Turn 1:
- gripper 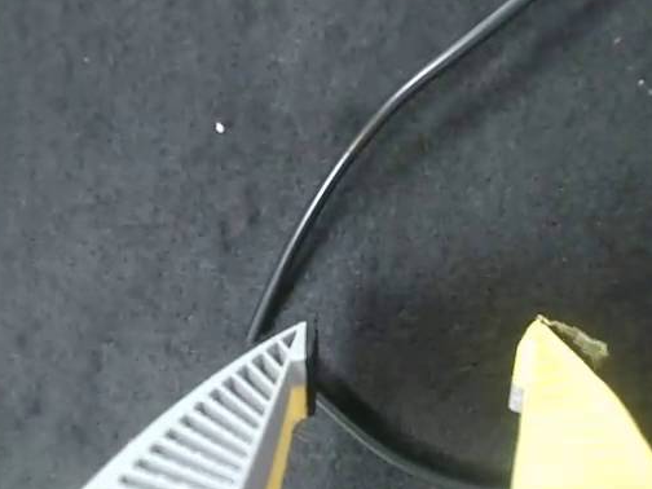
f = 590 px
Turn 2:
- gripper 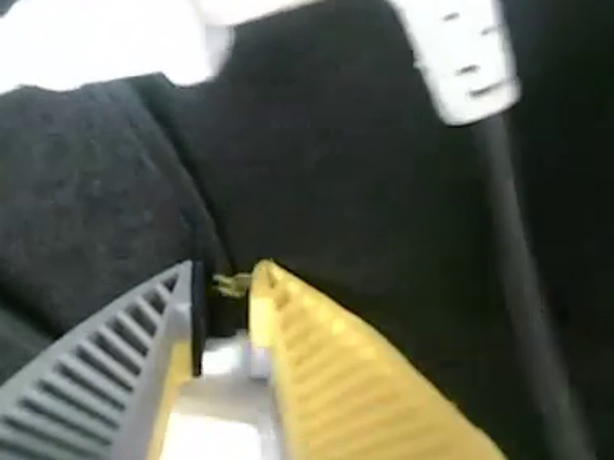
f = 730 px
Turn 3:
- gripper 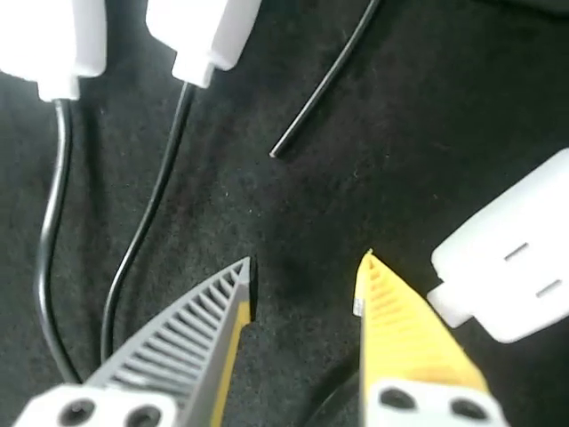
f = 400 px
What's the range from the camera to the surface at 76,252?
around 0.146 metres
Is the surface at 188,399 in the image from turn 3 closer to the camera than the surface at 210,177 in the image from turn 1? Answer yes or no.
yes
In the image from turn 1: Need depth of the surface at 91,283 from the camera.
around 0.148 metres
